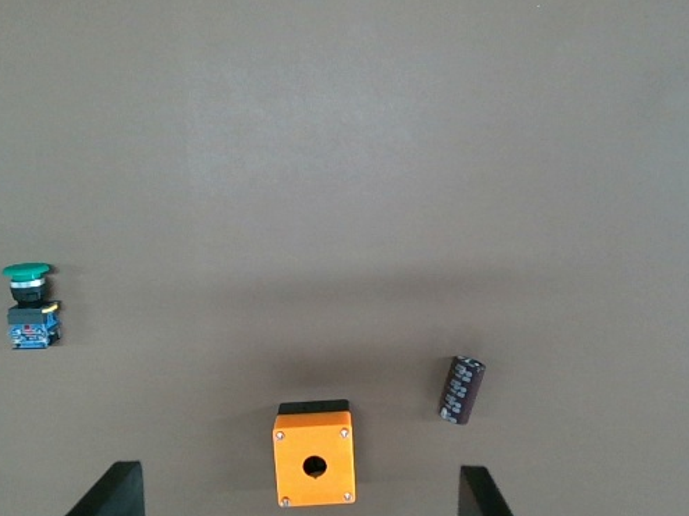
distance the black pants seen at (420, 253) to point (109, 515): Not in view.
estimated depth of the orange box: 50 centimeters.
